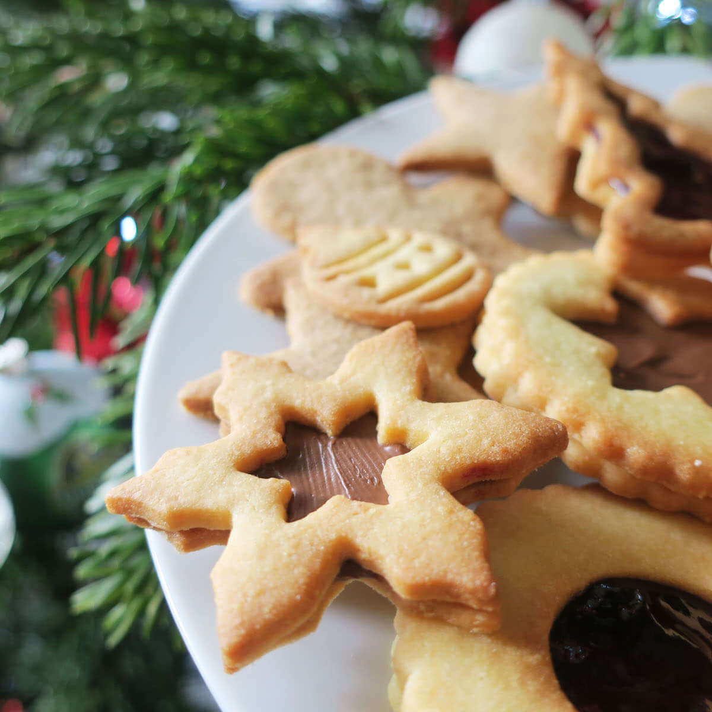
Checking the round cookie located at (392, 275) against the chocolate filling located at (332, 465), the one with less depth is the chocolate filling.
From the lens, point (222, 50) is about 27.8 centimetres away.
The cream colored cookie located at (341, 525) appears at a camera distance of 16.3 centimetres.
